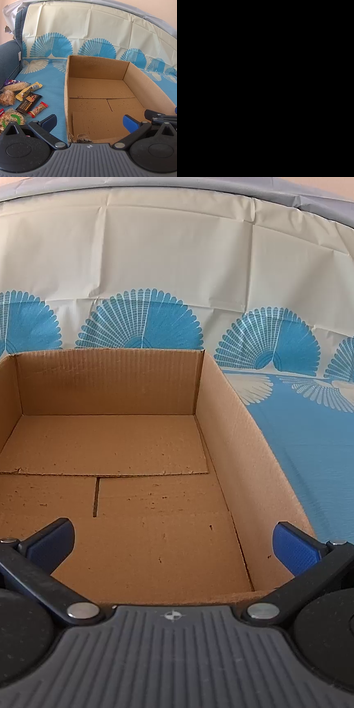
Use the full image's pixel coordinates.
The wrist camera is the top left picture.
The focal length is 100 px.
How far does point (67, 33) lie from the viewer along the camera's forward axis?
0.541m

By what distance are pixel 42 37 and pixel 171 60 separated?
1211 millimetres

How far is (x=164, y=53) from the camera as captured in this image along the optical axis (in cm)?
73.5

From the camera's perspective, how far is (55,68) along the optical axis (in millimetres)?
544

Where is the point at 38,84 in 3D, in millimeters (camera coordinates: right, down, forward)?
(-213, -17, 394)

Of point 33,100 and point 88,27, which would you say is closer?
point 33,100

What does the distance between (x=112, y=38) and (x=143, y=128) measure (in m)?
0.664

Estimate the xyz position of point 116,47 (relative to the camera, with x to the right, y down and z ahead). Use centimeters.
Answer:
(19.1, -28.4, 64.2)

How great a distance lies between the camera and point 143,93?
0.351 meters

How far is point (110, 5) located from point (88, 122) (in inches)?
28.61

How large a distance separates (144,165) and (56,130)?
26.3 cm

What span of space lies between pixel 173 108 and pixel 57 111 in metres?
0.360

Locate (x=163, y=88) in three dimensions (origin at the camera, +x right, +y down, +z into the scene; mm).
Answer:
(529, -6, 568)

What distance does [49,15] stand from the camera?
1.515 feet

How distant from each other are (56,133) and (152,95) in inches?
13.03

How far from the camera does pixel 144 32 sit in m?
0.628

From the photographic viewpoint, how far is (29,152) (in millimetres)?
46

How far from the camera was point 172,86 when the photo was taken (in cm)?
62.7

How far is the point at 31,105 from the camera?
0.957 ft

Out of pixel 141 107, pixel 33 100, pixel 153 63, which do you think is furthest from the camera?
pixel 153 63

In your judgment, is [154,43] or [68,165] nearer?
[68,165]

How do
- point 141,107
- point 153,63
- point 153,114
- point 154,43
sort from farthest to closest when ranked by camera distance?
point 153,63 > point 154,43 > point 141,107 > point 153,114

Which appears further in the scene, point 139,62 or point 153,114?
point 139,62
